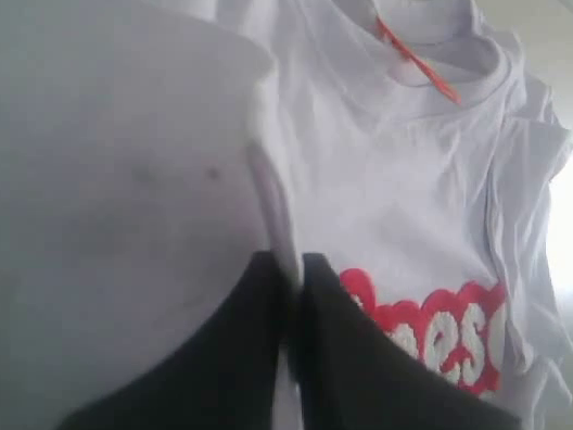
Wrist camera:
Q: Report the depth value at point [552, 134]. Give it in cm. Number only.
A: 35.4
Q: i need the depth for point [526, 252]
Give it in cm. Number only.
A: 37.6
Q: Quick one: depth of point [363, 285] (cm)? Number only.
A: 23.3
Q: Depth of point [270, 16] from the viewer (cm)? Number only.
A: 18.0
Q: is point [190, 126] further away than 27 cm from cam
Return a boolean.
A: False
